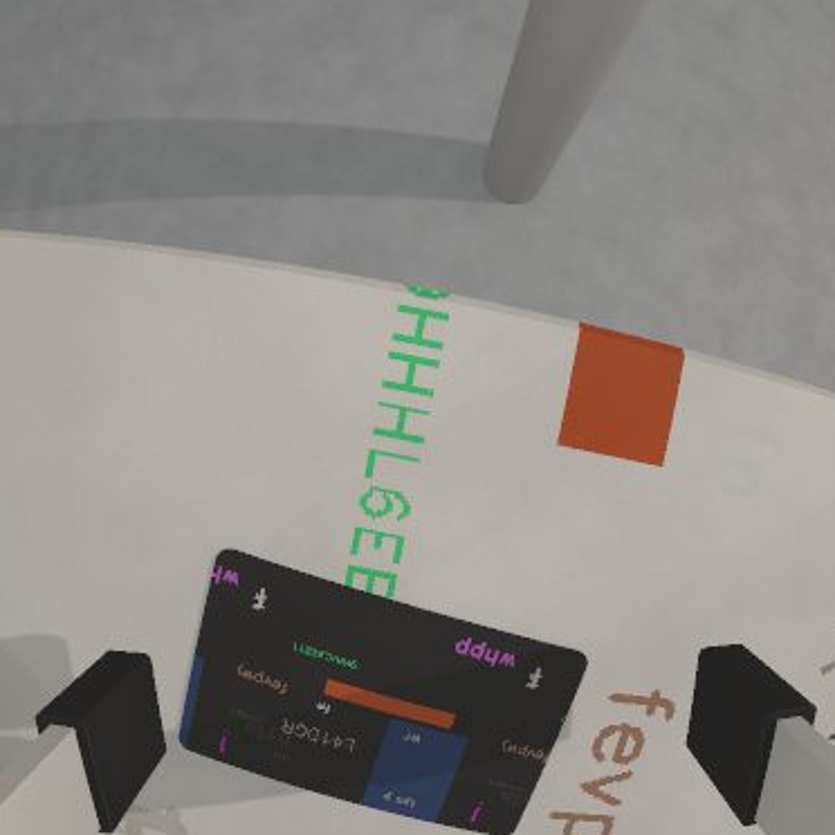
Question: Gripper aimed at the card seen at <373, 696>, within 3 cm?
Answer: Yes

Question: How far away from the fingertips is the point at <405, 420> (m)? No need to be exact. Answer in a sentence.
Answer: The distance separating the point at <405, 420> from the fingertips is 0.06 m.

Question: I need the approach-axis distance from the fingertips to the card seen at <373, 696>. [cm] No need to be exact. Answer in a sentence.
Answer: Ignoring sideways offset, the card seen at <373, 696> is ahead of the fingertips along the approach axis by 2 cm.

